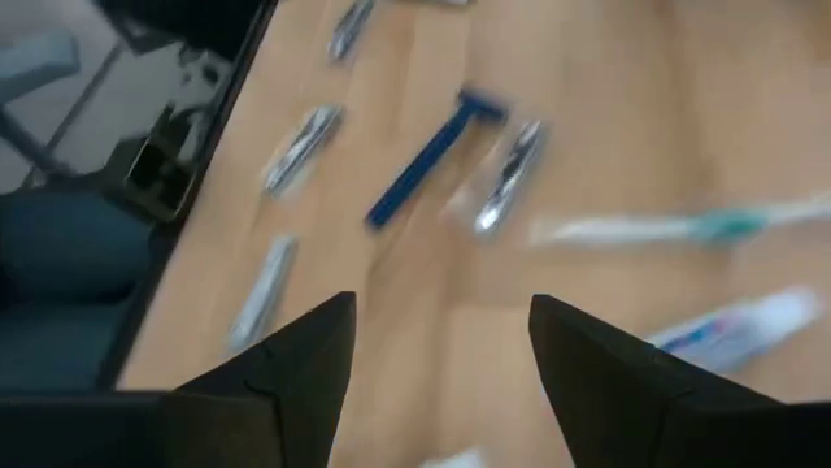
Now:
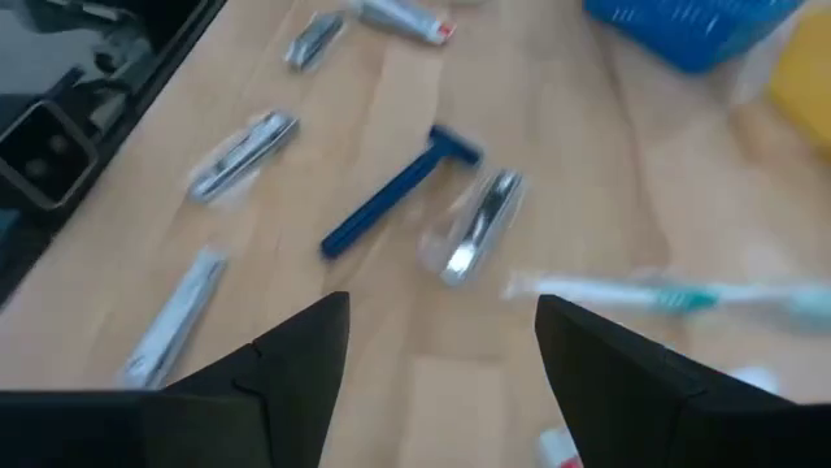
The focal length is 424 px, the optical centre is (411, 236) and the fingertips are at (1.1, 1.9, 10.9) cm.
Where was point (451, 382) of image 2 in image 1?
[484, 327]
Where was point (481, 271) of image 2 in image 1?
[511, 222]
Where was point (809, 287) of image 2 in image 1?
out of view
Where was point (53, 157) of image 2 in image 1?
[166, 181]
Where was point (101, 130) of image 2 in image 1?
[193, 153]
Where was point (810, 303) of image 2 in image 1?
out of view
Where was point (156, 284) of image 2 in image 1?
[249, 266]
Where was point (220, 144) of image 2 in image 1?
[280, 143]
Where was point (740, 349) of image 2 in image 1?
[793, 269]
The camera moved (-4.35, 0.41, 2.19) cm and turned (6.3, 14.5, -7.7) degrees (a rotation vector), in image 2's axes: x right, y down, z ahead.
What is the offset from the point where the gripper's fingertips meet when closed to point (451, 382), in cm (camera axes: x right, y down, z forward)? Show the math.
Same point in image 1: (484, 327)
Lens distortion: small
With the camera's turn undone = (484, 327) rotated by (-6.3, -14.5, 7.7) degrees = (360, 378)
Shift in x = 360 - 451 = -91 px
Pixels from centre = 360 - 411 = -51 px
Depth = (focal length × move right - pixels from centre × move ahead) / shift = (424 × (-4.35) - (-51) × 2.19) / (-91) = (-1844.4 - (-111.69)) / (-91) = -1732.71 / (-91) = 19.0 cm
Right of the camera = (x - centre x) × depth / focal length = (451 - 411) × 19.0 / 424 = 1.8 cm
Down from the camera = (y - centre y) × depth / focal length = (382 - 236) × 19.0 / 424 = 6.5 cm
From the fingertips = (right, down, depth) - fingertips = (1.8, 6.5, 19.0) - (1.1, 1.9, 10.9) = (0.7, 4.6, 8.1) cm
Between the fingers? no
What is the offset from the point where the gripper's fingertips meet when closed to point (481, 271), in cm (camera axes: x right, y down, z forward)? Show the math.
Same point in image 1: (511, 222)
Lens distortion: small
With the camera's turn undone = (511, 222) rotated by (-6.3, -14.5, 7.7) degrees = (400, 275)
Shift in x = 400 - 481 = -81 px
Pixels from centre = 400 - 411 = -11 px
Depth = (focal length × move right - pixels from centre × move ahead) / shift = (424 × (-4.35) - (-11) × 2.19) / (-81) = (-1844.4 - (-24.09)) / (-81) = -1820.31 / (-81) = 22.5 cm
Right of the camera = (x - centre x) × depth / focal length = (481 - 411) × 22.5 / 424 = 3.7 cm
Down from the camera = (y - centre y) × depth / focal length = (271 - 236) × 22.5 / 424 = 1.9 cm
From the fingertips = (right, down, depth) - fingertips = (3.7, 1.9, 22.5) - (1.1, 1.9, 10.9) = (2.6, 0.0, 11.6) cm
Between the fingers? no
